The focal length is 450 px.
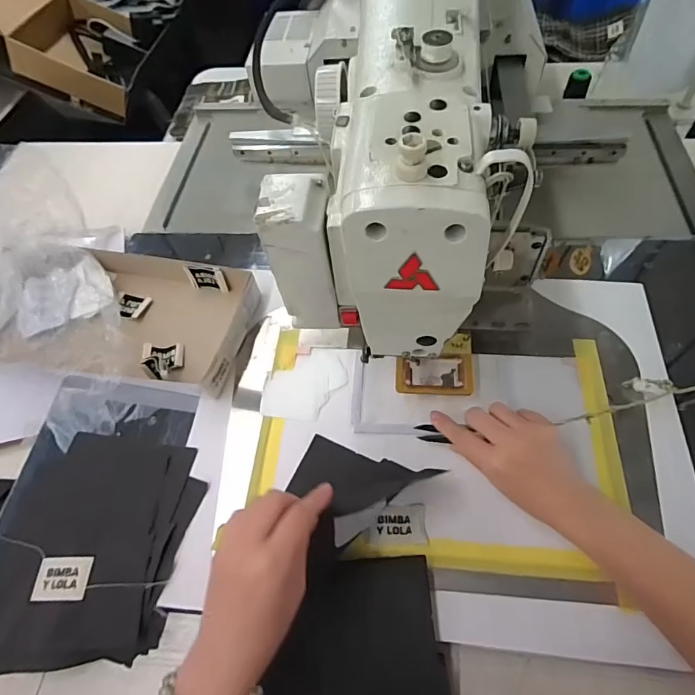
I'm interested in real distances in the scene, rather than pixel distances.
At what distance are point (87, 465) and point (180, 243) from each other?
12.25 inches

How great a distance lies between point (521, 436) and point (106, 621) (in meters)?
0.393

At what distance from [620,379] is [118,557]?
1.728 feet

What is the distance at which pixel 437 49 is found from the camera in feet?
1.127

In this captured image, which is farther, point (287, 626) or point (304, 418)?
point (304, 418)

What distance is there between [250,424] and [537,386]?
318 mm

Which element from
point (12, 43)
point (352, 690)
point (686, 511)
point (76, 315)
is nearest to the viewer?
point (352, 690)

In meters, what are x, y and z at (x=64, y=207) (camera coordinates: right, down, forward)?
(-0.357, -0.178, 0.581)

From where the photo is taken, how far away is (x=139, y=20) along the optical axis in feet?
4.174

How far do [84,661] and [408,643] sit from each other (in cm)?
28.2

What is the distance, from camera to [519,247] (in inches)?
17.76

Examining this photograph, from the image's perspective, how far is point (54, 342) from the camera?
0.527 meters

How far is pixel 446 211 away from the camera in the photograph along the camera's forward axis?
0.269 m

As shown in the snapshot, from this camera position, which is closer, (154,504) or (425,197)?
(425,197)

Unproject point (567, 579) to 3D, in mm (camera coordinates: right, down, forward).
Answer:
(190, 201, 383)

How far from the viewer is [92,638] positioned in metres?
0.397

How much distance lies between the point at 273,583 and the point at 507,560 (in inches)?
8.71

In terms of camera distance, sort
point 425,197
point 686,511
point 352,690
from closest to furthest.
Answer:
point 425,197, point 352,690, point 686,511

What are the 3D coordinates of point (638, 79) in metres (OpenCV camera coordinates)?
(0.555, -0.510, 0.839)

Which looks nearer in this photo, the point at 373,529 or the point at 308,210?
the point at 308,210

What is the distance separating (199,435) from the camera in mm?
484

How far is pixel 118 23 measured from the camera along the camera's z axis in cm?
128.1

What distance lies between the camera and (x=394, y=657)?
1.166 ft
